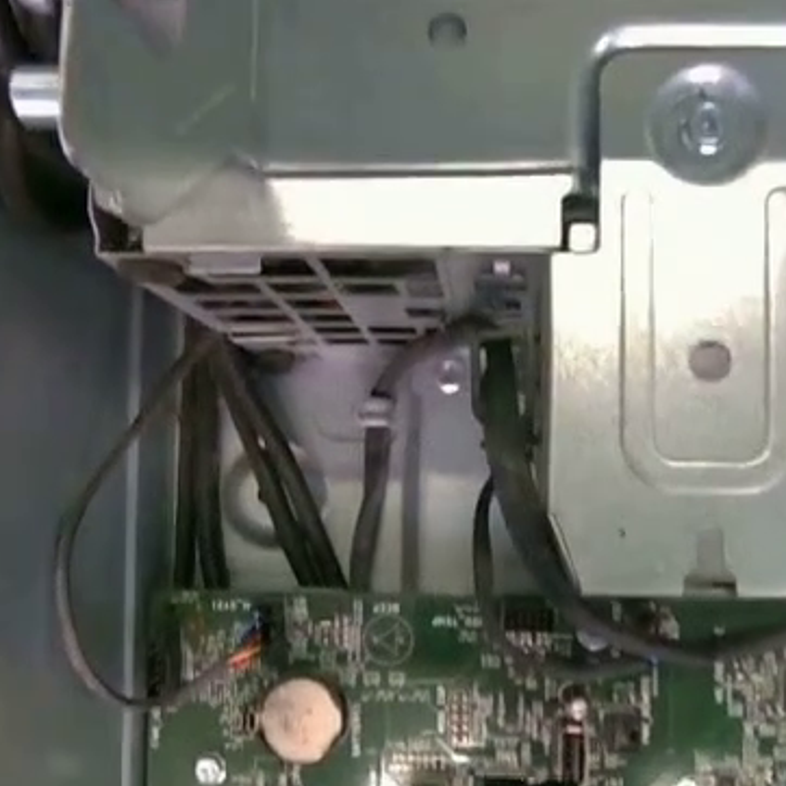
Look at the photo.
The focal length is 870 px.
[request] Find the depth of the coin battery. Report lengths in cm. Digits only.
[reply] 20.7
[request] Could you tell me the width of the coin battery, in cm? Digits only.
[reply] 2.0
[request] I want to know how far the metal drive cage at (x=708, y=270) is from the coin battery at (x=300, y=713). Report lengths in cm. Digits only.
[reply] 13.9
